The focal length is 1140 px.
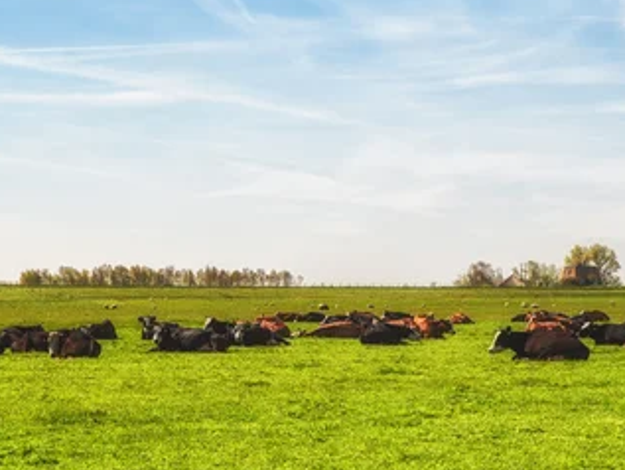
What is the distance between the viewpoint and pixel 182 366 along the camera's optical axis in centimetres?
2261

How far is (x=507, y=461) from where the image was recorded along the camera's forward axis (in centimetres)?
1110

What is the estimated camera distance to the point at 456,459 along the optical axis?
11.2 m

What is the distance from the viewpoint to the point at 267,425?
45.4 ft

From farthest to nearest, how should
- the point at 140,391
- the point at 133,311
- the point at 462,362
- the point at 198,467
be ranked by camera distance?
the point at 133,311
the point at 462,362
the point at 140,391
the point at 198,467

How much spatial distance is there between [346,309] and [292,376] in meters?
44.7

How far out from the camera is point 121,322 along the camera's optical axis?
4784 centimetres

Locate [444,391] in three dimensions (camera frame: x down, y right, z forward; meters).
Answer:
(2.38, 2.00, 17.20)

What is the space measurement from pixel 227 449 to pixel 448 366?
10582mm

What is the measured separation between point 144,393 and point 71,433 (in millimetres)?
4060

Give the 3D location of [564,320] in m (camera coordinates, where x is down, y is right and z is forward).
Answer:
(2.76, 8.09, 36.00)

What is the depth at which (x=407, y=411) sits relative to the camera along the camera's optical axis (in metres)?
14.8

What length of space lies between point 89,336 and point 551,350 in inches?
407

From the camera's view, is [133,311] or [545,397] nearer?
[545,397]

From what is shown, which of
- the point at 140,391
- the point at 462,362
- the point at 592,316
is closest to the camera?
the point at 140,391

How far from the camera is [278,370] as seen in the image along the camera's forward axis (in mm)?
21552

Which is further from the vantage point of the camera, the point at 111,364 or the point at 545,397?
the point at 111,364

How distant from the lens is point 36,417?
14.9 meters

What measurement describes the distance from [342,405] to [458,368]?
21.0ft

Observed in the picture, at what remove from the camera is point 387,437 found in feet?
41.7

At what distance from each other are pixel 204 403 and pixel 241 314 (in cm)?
4008

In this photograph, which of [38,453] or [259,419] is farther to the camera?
[259,419]

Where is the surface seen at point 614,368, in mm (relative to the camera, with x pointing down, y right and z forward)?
(2500, 5642, 20932)
